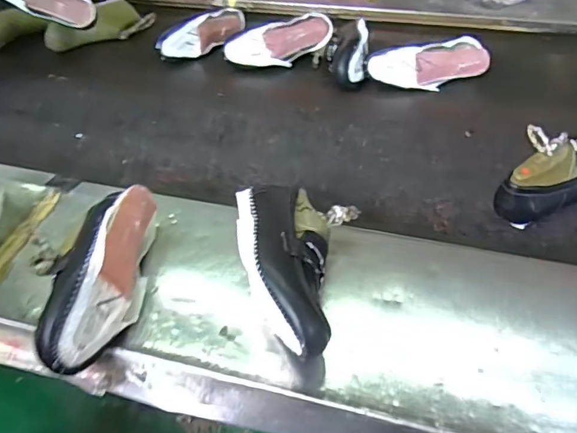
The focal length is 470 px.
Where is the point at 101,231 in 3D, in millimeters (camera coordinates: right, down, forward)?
(-197, 15, 497)

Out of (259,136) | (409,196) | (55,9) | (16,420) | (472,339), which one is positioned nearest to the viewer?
(472,339)

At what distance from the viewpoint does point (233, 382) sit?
469 mm

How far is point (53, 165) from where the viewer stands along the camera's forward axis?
78.6 cm

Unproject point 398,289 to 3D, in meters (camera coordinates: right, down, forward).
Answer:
(0.121, 0.080, 0.524)

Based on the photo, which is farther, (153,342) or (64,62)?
(64,62)

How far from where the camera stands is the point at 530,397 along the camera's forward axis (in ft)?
1.448

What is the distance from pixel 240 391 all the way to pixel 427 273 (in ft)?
0.791

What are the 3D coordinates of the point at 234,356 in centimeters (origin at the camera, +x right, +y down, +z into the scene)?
(-5.5, 14.2, 48.7)

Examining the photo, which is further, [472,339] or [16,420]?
[16,420]

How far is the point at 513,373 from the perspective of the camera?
1.485ft

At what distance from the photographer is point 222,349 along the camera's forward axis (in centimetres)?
49.4

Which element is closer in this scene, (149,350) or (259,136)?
(149,350)

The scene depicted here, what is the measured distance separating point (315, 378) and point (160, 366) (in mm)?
159

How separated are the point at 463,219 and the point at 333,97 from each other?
36.5 centimetres

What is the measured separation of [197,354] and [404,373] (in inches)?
8.20

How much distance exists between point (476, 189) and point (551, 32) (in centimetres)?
59.4

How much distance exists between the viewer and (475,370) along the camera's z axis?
454mm

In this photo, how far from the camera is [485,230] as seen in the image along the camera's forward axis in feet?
2.072

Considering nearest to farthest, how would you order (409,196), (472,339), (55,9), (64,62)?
(472,339) → (409,196) → (55,9) → (64,62)

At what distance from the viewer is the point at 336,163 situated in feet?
2.459

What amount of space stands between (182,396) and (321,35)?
2.455 feet

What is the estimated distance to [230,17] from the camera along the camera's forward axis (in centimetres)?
103.7
